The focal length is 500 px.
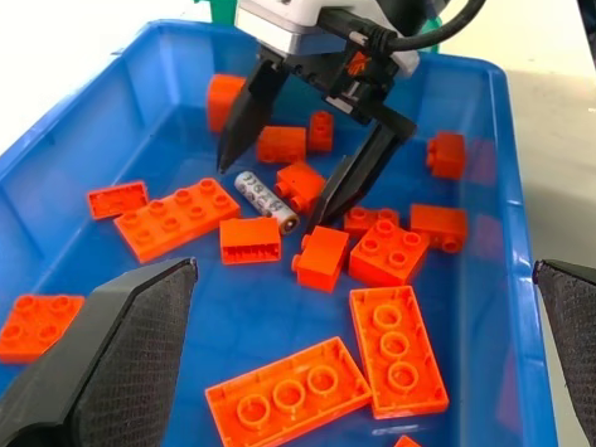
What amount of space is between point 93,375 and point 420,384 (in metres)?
0.160

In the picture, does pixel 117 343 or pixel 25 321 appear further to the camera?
pixel 25 321

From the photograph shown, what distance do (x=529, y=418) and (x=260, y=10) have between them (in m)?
0.183

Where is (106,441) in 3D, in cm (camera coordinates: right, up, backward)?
(-2.4, -2.8, -6.2)

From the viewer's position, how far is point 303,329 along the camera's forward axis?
0.731ft

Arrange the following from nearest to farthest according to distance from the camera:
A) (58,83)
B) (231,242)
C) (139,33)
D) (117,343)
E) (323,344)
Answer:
1. (117,343)
2. (323,344)
3. (231,242)
4. (139,33)
5. (58,83)

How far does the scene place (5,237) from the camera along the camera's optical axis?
8.46 inches

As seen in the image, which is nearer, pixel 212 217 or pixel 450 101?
pixel 212 217

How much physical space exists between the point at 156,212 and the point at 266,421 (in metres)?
0.124

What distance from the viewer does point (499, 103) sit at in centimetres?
26.8

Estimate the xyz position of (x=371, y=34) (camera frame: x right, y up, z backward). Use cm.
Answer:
(2.9, 7.4, -19.6)

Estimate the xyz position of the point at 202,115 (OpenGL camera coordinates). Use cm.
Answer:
(-6.4, 7.2, -33.7)

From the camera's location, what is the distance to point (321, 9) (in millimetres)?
202

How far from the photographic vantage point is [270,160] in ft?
0.990

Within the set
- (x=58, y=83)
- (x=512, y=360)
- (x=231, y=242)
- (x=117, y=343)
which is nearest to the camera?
(x=117, y=343)

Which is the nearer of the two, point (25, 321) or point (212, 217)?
point (25, 321)

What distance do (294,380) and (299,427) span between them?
18mm

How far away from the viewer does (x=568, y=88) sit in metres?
0.408

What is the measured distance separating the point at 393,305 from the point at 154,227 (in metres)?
0.125

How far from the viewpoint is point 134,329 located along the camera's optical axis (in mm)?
71

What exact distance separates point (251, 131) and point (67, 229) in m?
0.110

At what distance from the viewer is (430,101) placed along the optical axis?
1.028ft

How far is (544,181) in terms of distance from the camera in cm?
31.3
